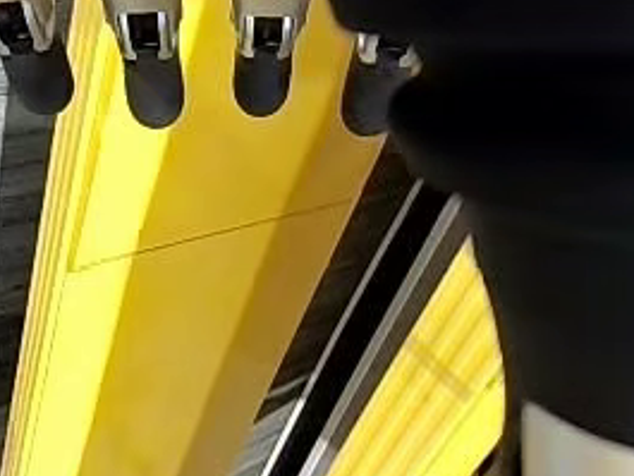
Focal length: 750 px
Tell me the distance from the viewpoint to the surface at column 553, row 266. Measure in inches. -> Approx. 3 inches
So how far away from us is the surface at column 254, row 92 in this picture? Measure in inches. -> Approx. 7 inches
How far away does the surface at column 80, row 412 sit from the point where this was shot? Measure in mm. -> Approx. 913 millimeters
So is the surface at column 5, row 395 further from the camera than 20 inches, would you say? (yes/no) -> Yes
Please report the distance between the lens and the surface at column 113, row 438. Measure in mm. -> Approx. 1020 millimeters
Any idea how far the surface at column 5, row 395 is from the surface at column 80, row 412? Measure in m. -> Approx. 0.30 meters
